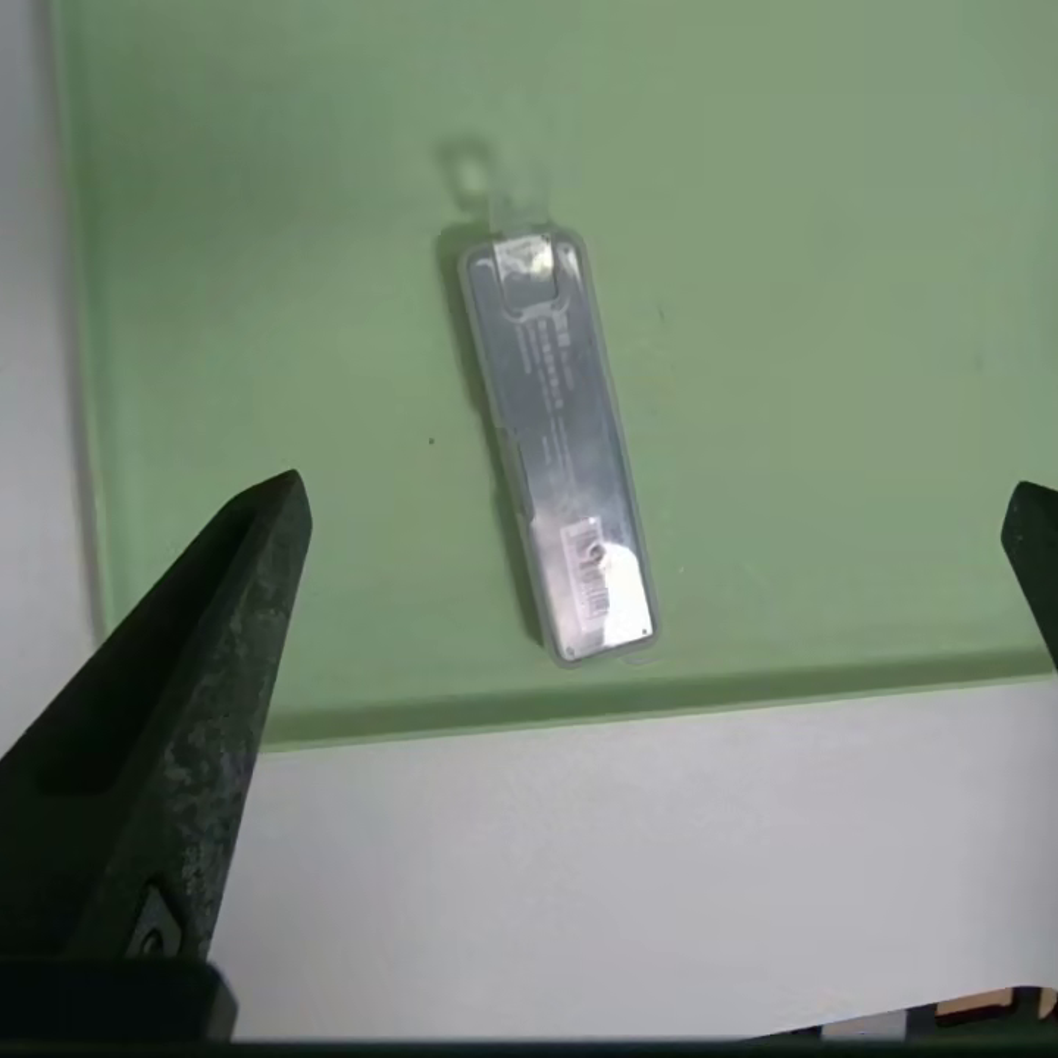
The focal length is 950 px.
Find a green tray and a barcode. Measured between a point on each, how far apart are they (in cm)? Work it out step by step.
Green tray: at (917, 203), depth ≈ 30.0 cm
Barcode: at (585, 548), depth ≈ 28.0 cm
Difference across the image ≈ 15.2 cm
Depth difference = 30.0 - 28.0 = 2.0 cm
Distance = √(difference across the image² + depth difference²) = √(15.2² + 2.0²) = 15.3 cm
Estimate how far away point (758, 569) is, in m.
0.31
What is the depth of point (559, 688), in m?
0.30
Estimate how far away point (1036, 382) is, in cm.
32.6
